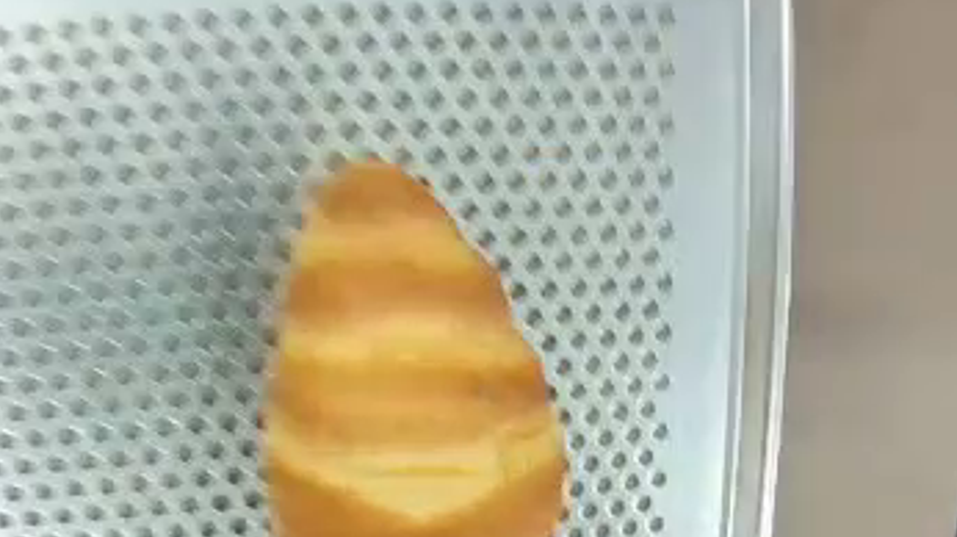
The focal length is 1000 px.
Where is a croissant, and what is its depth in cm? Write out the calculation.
Position in the image: (413, 441)
Edge pixels: (266, 471), (559, 429)
Apparent span = √((559 − 266)² + (471 − 429)²) = 296 px
Physical span ≈ 6.6 cm
Depth = focal length × physical span / apparent span = 1000 × 6.6 / 296 = 22.3 cm
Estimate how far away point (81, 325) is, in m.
0.231
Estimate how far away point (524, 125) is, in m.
0.242
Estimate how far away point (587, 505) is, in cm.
26.8
